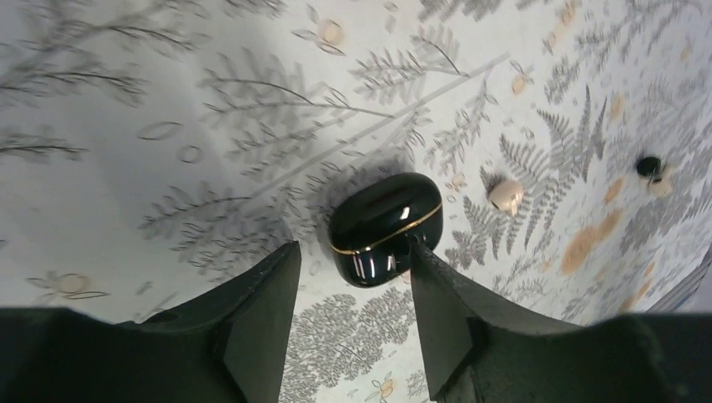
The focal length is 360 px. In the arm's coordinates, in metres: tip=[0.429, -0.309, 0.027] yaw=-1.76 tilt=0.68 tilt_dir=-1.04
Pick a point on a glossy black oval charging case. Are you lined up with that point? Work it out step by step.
Glossy black oval charging case: pixel (391, 211)
Spot straight below the gripper: (352, 250)
Gap right in the picture ≈ 0.015 m
Gap up in the picture ≈ 0.015 m
Picture right, in the arm's axes = (cos(yaw), sin(yaw)) = (cos(-1.76), sin(-1.76)) = (-0.188, -0.982)
Picture up, in the arm's axes = (-sin(yaw), cos(yaw)) = (0.982, -0.188)
Move = gap right × picture right + gap up × picture up = 0.015 × (-0.188, -0.982) + 0.015 × (0.982, -0.188) = (0.012, -0.018) m
Goal = tip + move = (0.429, -0.309) + (0.012, -0.018) = (0.441, -0.327) m
Distance to move = √(0.012² + (-0.018)²) = 0.022 m
Lined up (within 0.02 m)? 0.022 ≥ 0.02, so no
